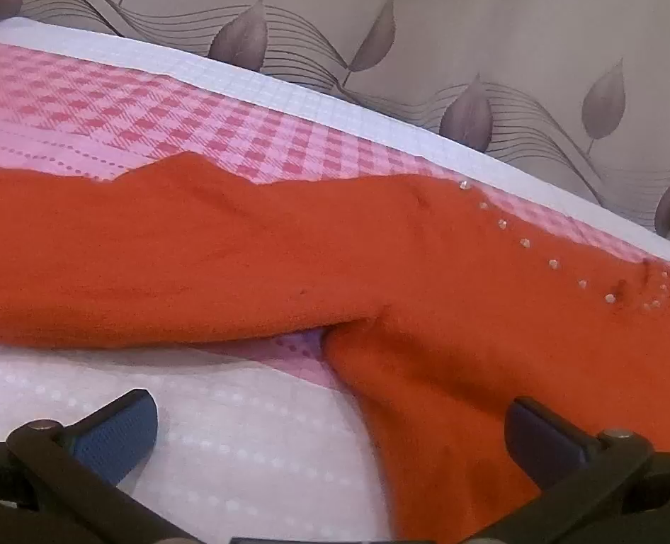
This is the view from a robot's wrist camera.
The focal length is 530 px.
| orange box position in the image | no orange box in view |
| pixel of the orange garment | (x=197, y=267) |
| point (x=181, y=303)/point (x=29, y=392) farther from lens | point (x=181, y=303) |
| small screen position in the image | not in view |
